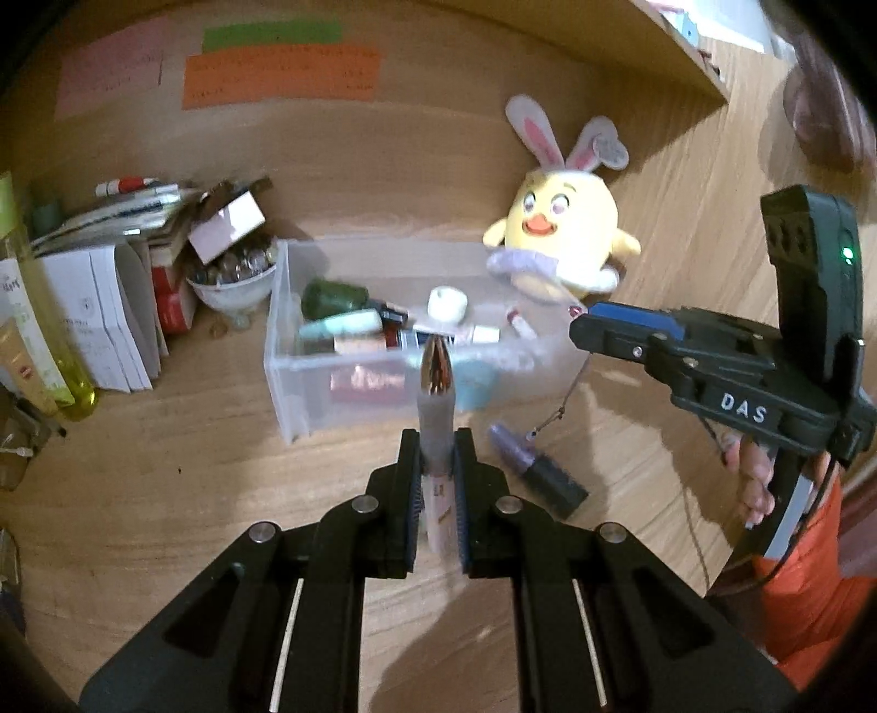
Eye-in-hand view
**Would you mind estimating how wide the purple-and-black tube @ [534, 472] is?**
about 24 mm

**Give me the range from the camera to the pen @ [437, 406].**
about 95 mm

